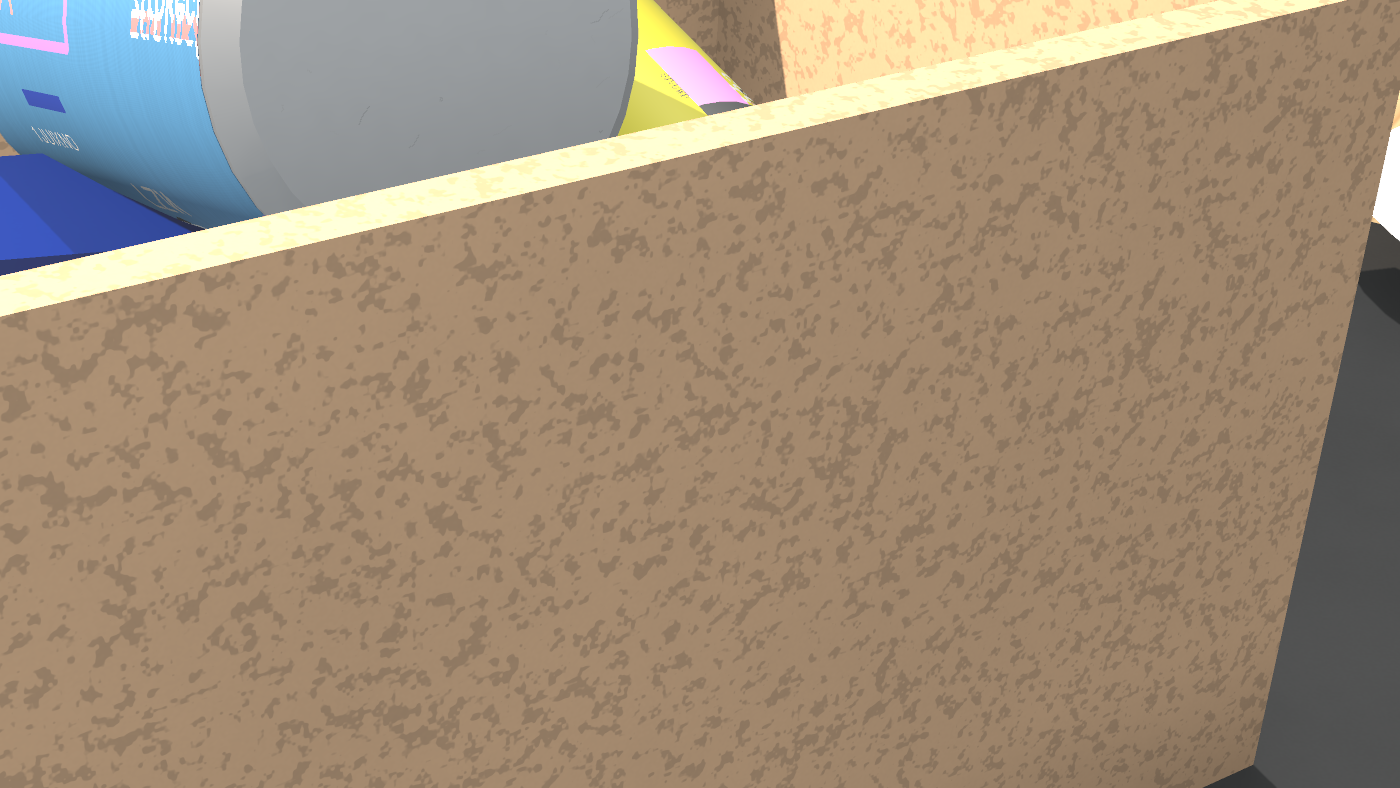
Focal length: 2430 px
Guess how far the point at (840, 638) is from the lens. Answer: 40.5 cm
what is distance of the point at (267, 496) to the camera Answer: 32.2 cm
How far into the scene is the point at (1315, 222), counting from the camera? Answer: 42.8 cm
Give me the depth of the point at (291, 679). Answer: 33.9 cm
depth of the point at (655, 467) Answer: 36.2 cm
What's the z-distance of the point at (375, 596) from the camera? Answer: 34.1 cm
